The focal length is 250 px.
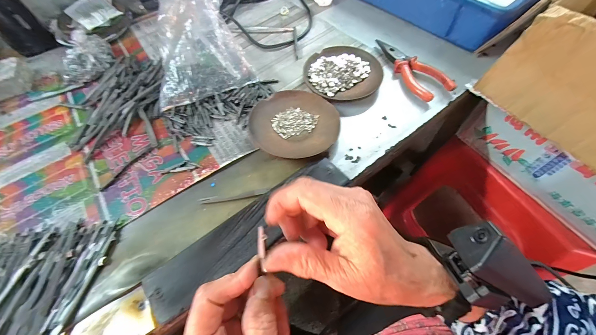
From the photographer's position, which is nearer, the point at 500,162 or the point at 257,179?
the point at 257,179

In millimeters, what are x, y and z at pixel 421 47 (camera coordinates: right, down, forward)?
(204, -198, 413)

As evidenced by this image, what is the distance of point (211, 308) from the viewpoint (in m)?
0.156

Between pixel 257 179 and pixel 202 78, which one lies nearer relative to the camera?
pixel 257 179

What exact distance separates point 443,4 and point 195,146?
1.383 ft

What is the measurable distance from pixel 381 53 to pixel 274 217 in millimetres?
356

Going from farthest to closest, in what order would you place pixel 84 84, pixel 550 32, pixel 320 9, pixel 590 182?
pixel 320 9 → pixel 84 84 → pixel 590 182 → pixel 550 32

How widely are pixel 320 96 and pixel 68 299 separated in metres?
0.349

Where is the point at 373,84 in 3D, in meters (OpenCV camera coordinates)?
(0.106, -0.117, 0.351)

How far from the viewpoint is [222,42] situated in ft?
1.153

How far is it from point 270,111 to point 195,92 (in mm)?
106

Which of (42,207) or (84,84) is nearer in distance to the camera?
(42,207)

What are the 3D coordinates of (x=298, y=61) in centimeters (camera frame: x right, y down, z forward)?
(0.0, -17.3, 41.0)

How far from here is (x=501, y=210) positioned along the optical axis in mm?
453

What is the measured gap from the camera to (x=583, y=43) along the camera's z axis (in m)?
0.259

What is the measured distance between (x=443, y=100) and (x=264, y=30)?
32.3cm

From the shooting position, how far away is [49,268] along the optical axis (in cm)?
24.3

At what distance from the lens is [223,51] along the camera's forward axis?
355 mm

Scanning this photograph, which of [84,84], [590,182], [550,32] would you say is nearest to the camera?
[550,32]

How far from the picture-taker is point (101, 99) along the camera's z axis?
0.360 metres

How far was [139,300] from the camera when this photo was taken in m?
0.236

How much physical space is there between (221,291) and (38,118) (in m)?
0.424

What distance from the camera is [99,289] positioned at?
238 mm
